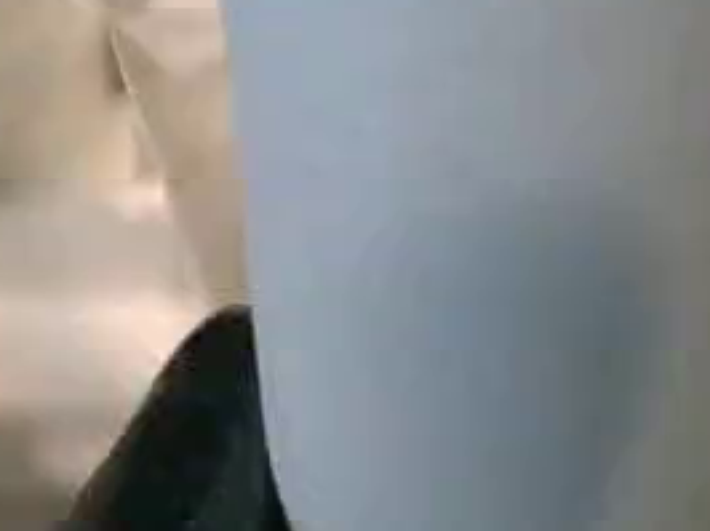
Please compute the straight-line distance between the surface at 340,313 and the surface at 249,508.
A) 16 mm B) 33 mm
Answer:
A
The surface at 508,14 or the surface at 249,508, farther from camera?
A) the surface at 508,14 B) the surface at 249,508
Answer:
B
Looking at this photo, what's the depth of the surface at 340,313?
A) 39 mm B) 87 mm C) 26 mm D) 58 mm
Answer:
D
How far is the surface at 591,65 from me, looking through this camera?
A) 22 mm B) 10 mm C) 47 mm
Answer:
C
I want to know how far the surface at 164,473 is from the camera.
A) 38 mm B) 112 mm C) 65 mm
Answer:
C
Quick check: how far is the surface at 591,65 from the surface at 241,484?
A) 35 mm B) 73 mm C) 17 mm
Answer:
A
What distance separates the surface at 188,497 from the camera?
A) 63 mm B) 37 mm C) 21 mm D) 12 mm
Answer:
A
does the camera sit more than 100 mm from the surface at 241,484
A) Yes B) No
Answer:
B
